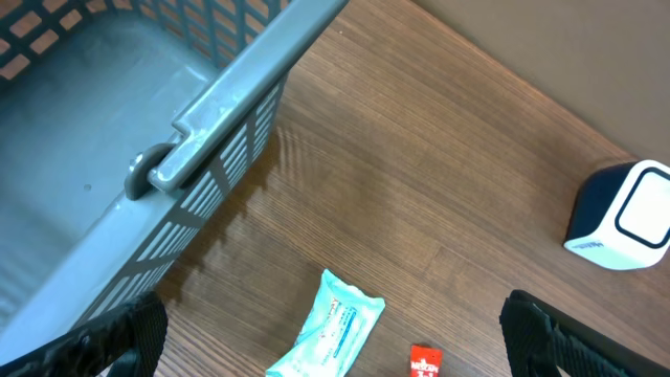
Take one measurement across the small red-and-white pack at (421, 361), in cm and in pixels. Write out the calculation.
True size ≈ 3.6 cm
Opposite edges: (410, 361), (441, 361)
Size in the image = 441 - 410 = 31 px
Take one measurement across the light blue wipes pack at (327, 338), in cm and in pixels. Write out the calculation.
True size ≈ 6.3 cm
Opposite edges: (304, 325), (356, 355)
Size in the image = sqrt((356 - 304)^2 + (355 - 325)^2) = 60 px
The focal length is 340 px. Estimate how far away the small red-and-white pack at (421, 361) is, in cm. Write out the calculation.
Distance from the camera = focal length * true size / size in the image = 340 * 3.6 / 31 = 39.5 cm
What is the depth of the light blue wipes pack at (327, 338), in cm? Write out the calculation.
Distance from the camera = focal length * true size / size in the image = 340 * 6.3 / 60 = 35.7 cm
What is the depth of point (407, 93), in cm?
45.4
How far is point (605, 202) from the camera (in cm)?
40.4
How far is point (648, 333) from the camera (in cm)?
44.7
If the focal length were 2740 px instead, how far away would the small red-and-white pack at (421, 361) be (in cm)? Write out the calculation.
Distance from the camera = focal length * true size / size in the image = 2740 * 3.6 / 31 = 318.2 cm
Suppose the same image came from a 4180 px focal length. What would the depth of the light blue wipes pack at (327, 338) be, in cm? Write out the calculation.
Distance from the camera = focal length * true size / size in the image = 4180 * 6.3 / 60 = 438.9 cm
